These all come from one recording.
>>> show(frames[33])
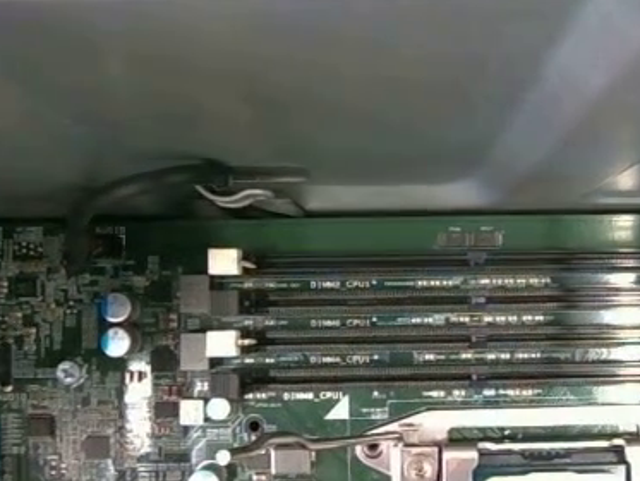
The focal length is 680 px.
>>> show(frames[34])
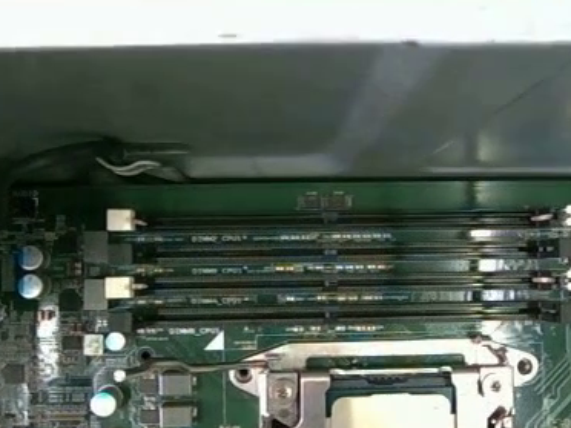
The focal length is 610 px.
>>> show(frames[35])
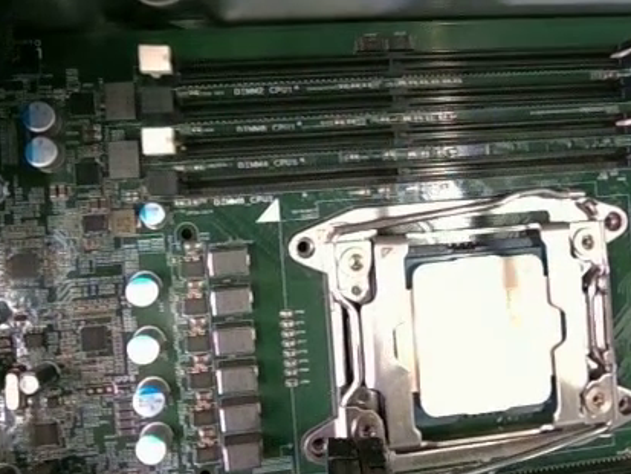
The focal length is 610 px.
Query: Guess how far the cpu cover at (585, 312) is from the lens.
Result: 0.18 meters
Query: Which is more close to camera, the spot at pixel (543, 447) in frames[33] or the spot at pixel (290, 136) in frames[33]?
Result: the spot at pixel (290, 136) in frames[33]
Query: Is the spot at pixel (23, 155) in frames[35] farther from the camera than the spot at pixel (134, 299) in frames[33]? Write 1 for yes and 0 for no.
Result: 0
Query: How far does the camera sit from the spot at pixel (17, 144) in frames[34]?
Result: 0.15 meters
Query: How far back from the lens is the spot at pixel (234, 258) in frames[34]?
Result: 0.20 meters
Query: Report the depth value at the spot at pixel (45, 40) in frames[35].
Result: 0.16 meters
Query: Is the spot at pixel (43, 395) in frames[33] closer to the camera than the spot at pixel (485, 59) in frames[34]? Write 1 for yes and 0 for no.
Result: 0
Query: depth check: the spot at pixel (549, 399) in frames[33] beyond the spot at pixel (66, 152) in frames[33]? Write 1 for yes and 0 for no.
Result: 1
